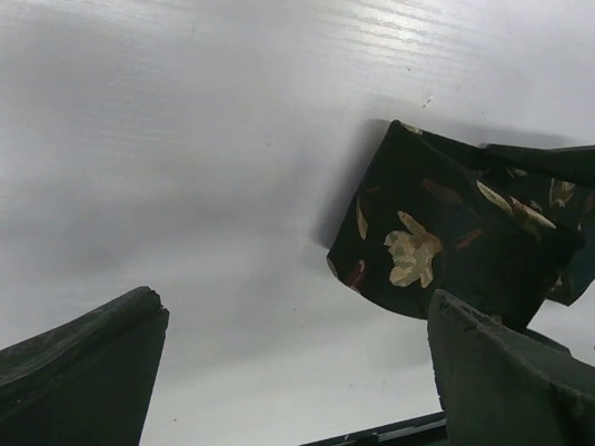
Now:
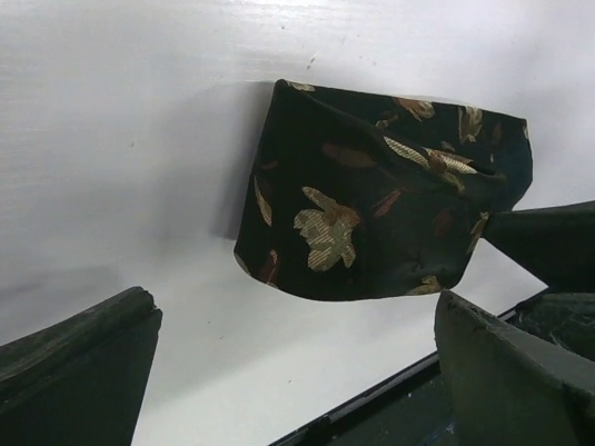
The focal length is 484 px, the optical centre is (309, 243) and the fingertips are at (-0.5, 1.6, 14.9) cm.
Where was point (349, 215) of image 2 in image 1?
[433, 243]
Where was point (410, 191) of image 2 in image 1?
[491, 232]
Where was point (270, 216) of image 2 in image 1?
[365, 231]
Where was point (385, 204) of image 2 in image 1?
[467, 239]
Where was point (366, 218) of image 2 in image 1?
[448, 248]
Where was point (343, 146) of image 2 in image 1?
[439, 183]
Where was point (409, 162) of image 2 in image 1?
[495, 207]
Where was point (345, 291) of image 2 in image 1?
[418, 309]
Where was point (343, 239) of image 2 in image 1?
[424, 262]
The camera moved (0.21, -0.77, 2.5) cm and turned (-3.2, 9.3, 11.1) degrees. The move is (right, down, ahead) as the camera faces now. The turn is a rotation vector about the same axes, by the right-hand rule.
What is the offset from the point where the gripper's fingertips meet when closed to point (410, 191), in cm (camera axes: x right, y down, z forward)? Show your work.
In image 1: (491, 232)
Lens distortion: small, but there's too little parallax to triangulate reliably
Estimated depth ≈ 15.8 cm
Right of the camera = (x − centre x) × depth ÷ focal length = (410 − 309) × 15.8 ÷ 484 = 3.3 cm
Down from the camera = (y − centre y) × depth ÷ focal length = (191 − 243) × 15.8 ÷ 484 = -1.7 cm
Offset = (right, down, depth) − fingertips = (3.3, -1.7, 15.8) − (-0.5, 1.6, 14.9) = (3.8, -3.3, 0.9) cm
Between the fingers? no
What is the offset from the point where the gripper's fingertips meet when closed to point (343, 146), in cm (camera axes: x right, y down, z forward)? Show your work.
In image 1: (439, 183)
Lens distortion: small
Corrected for the turn = (439, 183) rotated by (3.2, -9.3, -11.1) degrees = (343, 141)
Parallax in y = 141 − 146 = -5 px, too small to triangulate
Estimated depth ≈ 15.2 cm
Right of the camera = (x − centre x) × depth ÷ focal length = (343 − 309) × 15.2 ÷ 484 = 1.1 cm
Down from the camera = (y − centre y) × depth ÷ focal length = (146 − 243) × 15.2 ÷ 484 = -3.0 cm
Offset = (right, down, depth) − fingertips = (1.1, -3.0, 15.2) − (-0.5, 1.6, 14.9) = (1.6, -4.6, 0.3) cm
Between the fingers? no
